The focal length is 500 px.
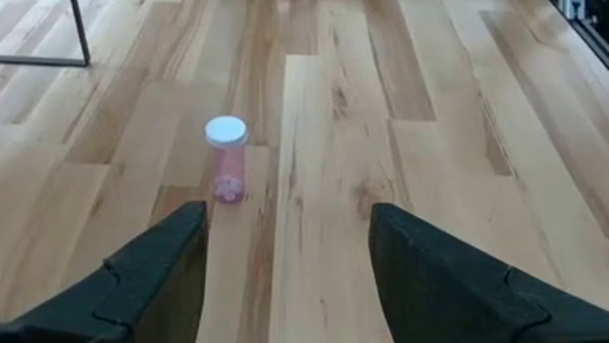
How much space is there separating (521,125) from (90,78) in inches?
15.52

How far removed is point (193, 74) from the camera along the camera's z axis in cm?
47.5

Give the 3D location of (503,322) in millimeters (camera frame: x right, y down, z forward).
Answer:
(24, 18, 66)

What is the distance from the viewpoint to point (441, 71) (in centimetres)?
50.0

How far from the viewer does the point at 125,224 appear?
13.26 inches

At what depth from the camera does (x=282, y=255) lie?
0.328m

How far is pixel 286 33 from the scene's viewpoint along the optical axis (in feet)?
1.779

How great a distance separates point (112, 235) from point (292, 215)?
12.4 cm

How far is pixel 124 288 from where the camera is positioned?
2.58 inches

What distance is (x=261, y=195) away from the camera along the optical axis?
366 millimetres

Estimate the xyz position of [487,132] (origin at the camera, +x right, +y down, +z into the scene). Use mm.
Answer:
(151, -34, 434)

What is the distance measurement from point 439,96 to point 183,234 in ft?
1.368

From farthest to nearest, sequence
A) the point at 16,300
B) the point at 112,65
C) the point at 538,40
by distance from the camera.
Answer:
the point at 538,40 > the point at 112,65 > the point at 16,300

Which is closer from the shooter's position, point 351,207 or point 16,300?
point 16,300

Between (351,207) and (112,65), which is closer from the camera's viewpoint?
(351,207)

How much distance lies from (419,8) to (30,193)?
1.539 ft

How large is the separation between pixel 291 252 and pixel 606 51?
16.52 inches

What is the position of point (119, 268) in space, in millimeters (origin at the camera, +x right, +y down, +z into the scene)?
(-27, 14, 71)

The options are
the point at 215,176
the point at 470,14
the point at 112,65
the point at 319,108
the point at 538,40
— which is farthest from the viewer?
the point at 470,14

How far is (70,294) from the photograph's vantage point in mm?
63

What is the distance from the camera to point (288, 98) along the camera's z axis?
45.5cm

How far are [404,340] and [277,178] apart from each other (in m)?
0.290

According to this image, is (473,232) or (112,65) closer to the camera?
(473,232)
